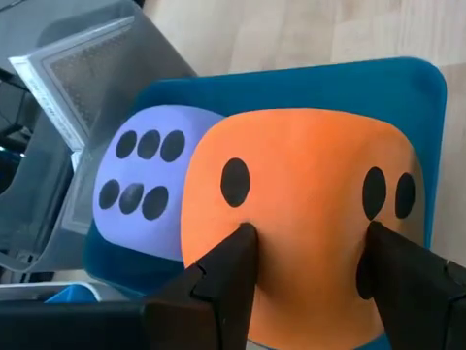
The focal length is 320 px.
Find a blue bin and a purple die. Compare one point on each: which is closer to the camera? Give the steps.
Blue bin: pixel (390, 88), depth ~ 14.1 cm
Purple die: pixel (145, 163), depth ~ 16.2 cm
Comparison: 14.1 < 16.2
Answer: blue bin
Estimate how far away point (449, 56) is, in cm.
19.0
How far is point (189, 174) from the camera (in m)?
0.12
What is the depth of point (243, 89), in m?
0.18
